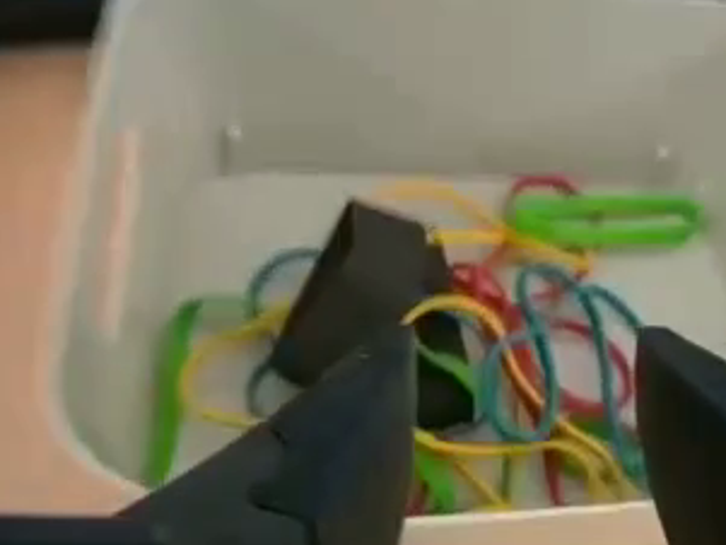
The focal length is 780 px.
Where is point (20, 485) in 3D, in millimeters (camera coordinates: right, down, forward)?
(-81, 51, 199)

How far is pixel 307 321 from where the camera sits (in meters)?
0.19

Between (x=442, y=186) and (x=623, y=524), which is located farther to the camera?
(x=442, y=186)

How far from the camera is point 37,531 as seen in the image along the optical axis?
0.123ft

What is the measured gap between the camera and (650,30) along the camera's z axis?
0.725 ft

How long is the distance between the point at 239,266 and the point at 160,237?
0.03m

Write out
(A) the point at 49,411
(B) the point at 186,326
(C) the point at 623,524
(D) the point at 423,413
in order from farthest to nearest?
(B) the point at 186,326
(D) the point at 423,413
(C) the point at 623,524
(A) the point at 49,411

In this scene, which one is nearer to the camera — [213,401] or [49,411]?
[49,411]

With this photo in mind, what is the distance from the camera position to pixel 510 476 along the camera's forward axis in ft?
0.68

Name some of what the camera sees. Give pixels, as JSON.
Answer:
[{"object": "black band", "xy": [358, 290]}]

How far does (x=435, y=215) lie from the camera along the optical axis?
0.840ft

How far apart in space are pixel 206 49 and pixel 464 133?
0.283 feet

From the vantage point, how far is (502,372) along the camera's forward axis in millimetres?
209

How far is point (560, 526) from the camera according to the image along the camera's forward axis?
0.521 feet

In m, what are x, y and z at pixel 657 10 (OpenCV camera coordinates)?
(0.086, -0.076, 0.215)

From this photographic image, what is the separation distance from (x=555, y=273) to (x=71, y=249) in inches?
6.03

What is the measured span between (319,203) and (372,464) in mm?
188

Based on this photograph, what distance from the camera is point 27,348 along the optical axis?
218mm
